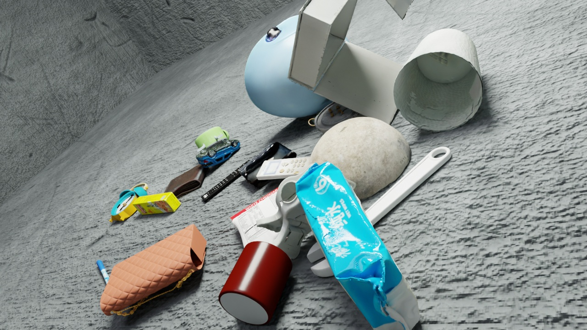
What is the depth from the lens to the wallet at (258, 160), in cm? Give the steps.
Opposite edges: (247, 181), (285, 146)
Physical size parallel to the image plane ≈ 11.0 cm
Size in the image = sqrt((285 - 247)^2 + (181 - 146)^2) = 52 px
Focal length ≈ 420 px
Distance from the camera = focal length * physical size / size in the image = 420 * 11.0 / 52 = 88.8 cm
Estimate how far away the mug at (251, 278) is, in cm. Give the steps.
Opposite edges: (276, 246), (239, 320)
Physical size parallel to the image plane ≈ 11.2 cm
Size in the image = sqrt((276 - 239)^2 + (320 - 246)^2) = 83 px
Distance from the camera = focal length * physical size / size in the image = 420 * 11.2 / 83 = 56.7 cm
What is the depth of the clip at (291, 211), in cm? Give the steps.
Opposite edges: (318, 163), (269, 243)
Physical size parallel to the image plane ≈ 13.4 cm
Size in the image = sqrt((318 - 269)^2 + (243 - 163)^2) = 94 px
Distance from the camera = focal length * physical size / size in the image = 420 * 13.4 / 94 = 59.9 cm
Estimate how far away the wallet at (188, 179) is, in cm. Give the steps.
Opposite edges: (165, 192), (205, 168)
Physical size parallel to the image plane ≈ 11.7 cm
Size in the image = sqrt((205 - 165)^2 + (192 - 168)^2) = 47 px
Distance from the camera = focal length * physical size / size in the image = 420 * 11.7 / 47 = 104.6 cm
